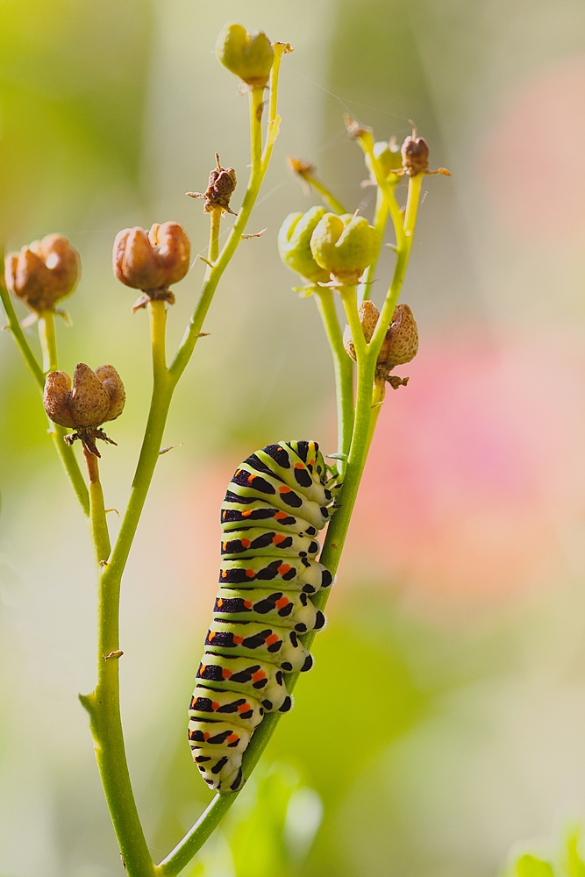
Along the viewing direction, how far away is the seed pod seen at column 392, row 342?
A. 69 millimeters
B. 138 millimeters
B.

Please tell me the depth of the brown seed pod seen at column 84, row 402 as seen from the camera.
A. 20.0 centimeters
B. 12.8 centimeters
B.

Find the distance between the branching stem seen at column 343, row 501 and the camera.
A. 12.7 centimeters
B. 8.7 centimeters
A.

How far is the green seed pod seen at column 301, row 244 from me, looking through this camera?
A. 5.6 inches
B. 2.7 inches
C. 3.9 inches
A.

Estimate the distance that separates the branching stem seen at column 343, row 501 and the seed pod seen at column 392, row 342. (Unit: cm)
2.1 centimeters

